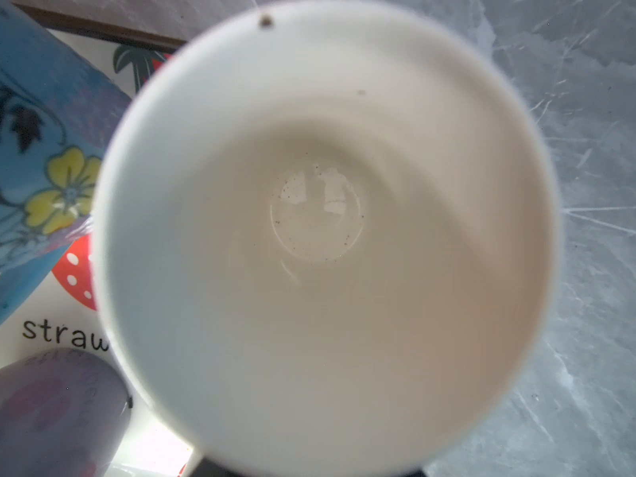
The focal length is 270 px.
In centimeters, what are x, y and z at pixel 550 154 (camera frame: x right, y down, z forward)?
(12.9, -4.4, 15.1)

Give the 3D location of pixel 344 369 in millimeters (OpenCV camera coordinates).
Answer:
(8, 36, 80)

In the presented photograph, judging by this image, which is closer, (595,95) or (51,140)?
(51,140)

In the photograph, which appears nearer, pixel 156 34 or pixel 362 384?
pixel 362 384

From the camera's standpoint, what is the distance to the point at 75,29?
0.391ft

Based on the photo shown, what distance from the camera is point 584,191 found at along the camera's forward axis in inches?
6.11

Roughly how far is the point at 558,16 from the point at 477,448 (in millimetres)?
246

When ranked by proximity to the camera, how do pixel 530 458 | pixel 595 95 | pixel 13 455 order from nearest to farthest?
pixel 13 455 → pixel 595 95 → pixel 530 458

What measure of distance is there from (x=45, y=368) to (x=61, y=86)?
15.8 centimetres

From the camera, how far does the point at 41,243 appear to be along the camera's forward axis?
0.07m

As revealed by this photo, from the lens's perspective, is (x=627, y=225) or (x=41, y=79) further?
(x=627, y=225)

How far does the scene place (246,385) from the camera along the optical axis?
68mm

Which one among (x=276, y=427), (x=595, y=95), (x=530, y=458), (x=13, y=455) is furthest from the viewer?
(x=530, y=458)

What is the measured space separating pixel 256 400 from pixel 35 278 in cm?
12.5

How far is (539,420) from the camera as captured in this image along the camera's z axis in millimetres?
185

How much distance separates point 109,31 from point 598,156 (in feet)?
0.85

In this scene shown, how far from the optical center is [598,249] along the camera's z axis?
162 mm

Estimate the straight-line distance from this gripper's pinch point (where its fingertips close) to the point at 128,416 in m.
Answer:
0.15

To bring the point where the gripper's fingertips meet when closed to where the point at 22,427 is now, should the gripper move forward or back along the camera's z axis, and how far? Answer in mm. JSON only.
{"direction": "forward", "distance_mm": 23}

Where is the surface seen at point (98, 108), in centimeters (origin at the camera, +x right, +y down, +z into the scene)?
(-7.2, -4.0, 8.5)

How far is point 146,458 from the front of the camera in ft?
0.59

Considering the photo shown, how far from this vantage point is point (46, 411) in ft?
0.43

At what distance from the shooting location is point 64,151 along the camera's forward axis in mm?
71

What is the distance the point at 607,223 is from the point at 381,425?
18.7 cm

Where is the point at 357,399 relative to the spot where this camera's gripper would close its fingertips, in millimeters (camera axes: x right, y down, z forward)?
(13, -9, -25)

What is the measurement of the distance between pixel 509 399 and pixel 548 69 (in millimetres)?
186

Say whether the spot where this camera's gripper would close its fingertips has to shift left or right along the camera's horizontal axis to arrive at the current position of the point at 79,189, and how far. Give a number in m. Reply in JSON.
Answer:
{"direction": "left", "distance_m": 0.068}
